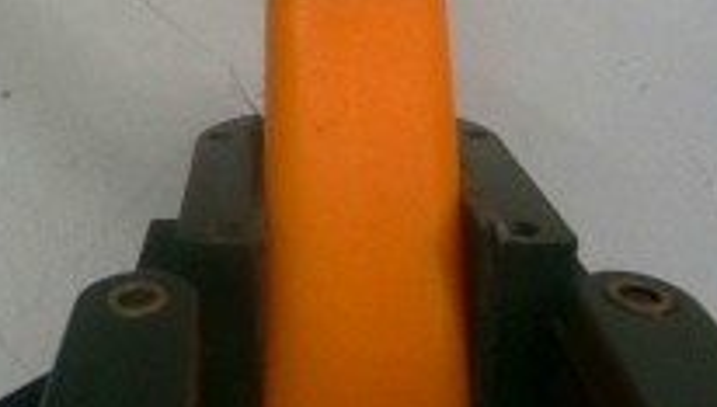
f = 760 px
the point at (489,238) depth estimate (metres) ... 0.079
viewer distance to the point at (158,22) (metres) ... 0.211
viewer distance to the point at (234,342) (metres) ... 0.079
